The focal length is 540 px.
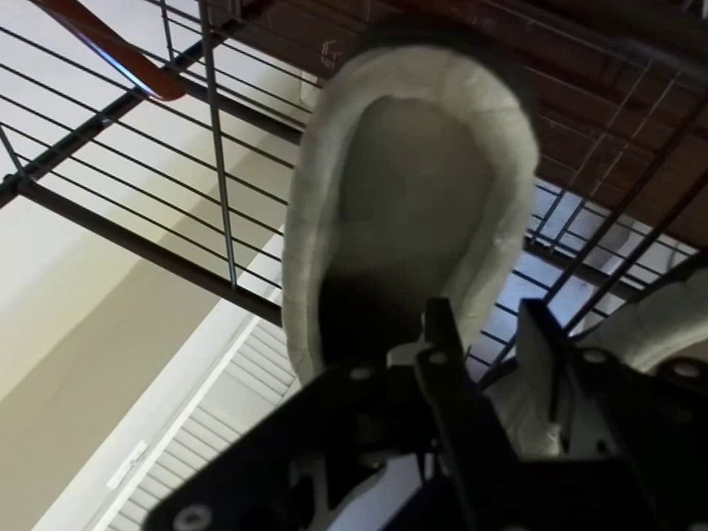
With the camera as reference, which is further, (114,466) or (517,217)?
(114,466)

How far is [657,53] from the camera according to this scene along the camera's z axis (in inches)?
6.09

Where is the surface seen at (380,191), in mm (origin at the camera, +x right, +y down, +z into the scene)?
(9, -26, 189)

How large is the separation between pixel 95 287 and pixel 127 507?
20.70 inches

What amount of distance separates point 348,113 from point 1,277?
3.155ft

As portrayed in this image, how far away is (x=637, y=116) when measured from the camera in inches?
19.25

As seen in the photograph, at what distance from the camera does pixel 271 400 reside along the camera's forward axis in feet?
5.102

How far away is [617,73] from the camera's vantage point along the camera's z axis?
47.0cm

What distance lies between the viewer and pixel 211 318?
1.255 metres

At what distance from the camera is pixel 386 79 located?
0.499 feet

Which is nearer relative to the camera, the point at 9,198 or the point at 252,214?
the point at 9,198

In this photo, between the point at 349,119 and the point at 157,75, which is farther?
the point at 157,75

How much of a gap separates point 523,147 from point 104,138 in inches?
38.84

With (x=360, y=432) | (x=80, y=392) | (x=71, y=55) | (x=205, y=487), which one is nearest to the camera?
(x=205, y=487)

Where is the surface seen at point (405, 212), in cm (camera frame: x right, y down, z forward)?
(1.8, -1.9, 19.0)

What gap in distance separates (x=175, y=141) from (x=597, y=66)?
93.3cm

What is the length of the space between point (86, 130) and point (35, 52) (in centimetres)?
40.3

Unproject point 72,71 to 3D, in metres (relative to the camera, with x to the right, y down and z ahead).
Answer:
(-0.425, -0.295, 0.852)

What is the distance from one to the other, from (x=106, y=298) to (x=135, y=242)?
0.883m

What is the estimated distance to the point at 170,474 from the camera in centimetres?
135.0

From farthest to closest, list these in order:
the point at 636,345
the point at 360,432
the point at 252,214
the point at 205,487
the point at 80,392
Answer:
the point at 252,214 → the point at 80,392 → the point at 636,345 → the point at 360,432 → the point at 205,487

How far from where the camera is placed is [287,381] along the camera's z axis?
160.4 centimetres

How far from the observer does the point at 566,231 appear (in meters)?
0.445
